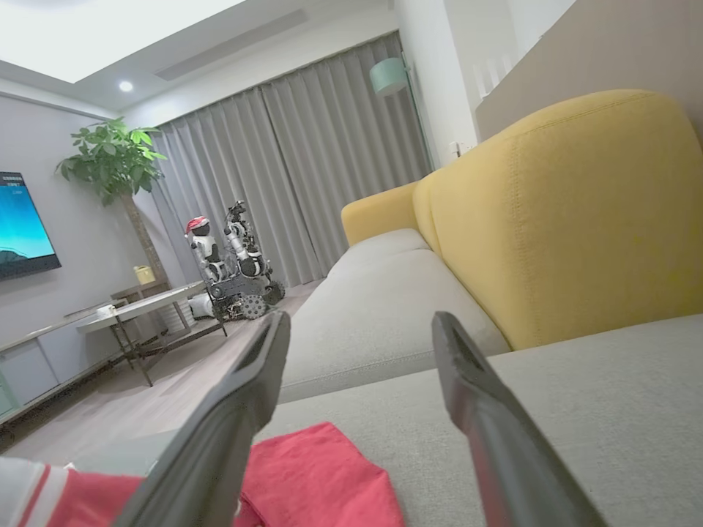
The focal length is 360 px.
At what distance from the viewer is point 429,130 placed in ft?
10.51

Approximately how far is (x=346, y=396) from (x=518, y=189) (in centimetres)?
40.7

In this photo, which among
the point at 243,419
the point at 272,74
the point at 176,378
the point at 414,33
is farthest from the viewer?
the point at 272,74

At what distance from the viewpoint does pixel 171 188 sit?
4.00m

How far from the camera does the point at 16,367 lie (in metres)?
1.88

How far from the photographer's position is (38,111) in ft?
9.66

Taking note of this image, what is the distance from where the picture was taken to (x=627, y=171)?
517 millimetres

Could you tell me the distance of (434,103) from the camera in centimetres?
263.5

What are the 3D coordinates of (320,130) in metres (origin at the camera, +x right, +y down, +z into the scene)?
(-0.306, -1.315, 3.712)

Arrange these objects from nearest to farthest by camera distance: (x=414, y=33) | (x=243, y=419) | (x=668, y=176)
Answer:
(x=243, y=419), (x=668, y=176), (x=414, y=33)

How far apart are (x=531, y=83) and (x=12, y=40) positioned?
3540 mm

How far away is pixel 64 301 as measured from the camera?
2645 millimetres

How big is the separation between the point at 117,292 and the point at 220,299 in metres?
0.87

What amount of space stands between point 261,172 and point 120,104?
1.60 meters

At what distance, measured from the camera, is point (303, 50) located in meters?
3.58

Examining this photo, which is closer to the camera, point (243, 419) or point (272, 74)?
point (243, 419)

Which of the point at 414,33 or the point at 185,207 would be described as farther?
the point at 185,207

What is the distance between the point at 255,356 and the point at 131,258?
3869 mm

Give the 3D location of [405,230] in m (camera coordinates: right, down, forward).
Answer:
(0.400, -0.238, 2.696)

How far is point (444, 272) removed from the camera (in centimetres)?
115.9

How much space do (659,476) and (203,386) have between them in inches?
74.69

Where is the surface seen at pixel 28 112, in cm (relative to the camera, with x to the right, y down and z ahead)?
(-251.5, -117.9, 284.4)
